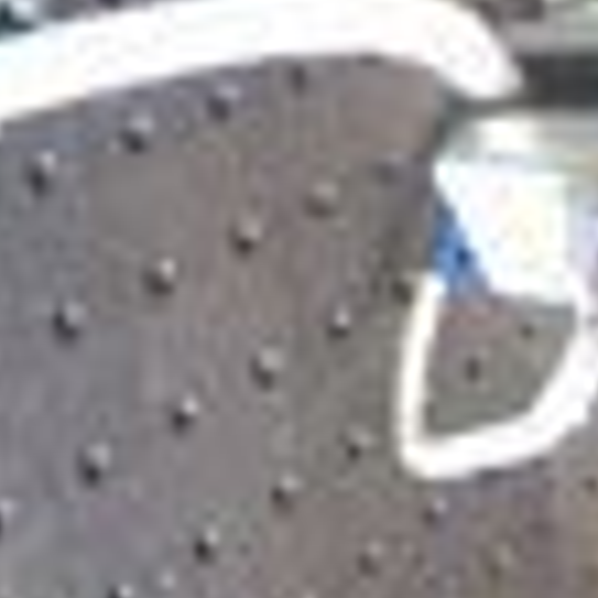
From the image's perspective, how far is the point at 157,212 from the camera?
259 mm

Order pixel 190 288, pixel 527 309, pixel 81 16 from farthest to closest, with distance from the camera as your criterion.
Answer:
1. pixel 527 309
2. pixel 190 288
3. pixel 81 16

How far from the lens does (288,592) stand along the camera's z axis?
291mm

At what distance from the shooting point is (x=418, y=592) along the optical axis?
32.3 cm

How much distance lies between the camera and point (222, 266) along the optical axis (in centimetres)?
27.2

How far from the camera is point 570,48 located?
0.448 ft

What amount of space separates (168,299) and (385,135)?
0.08 metres

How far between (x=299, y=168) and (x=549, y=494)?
13.1cm

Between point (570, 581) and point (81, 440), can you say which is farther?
point (570, 581)

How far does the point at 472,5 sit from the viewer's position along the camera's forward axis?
0.33 metres

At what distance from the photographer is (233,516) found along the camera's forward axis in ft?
0.91

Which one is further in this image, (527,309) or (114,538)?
(527,309)

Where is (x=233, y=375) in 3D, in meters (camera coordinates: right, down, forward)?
(-0.016, 0.014, 0.276)

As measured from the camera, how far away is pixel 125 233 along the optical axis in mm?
254

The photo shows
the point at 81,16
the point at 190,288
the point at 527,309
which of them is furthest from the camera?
the point at 527,309

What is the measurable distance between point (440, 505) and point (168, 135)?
0.396 ft

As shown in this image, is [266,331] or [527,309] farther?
[527,309]

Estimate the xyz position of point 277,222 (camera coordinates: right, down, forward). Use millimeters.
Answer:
(-5, -14, 282)

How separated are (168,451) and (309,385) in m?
0.04

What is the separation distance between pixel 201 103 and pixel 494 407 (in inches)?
4.95

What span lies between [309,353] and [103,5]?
0.09m

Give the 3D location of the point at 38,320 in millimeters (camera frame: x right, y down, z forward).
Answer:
(-55, 4, 241)

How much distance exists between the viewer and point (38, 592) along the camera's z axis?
0.799 ft
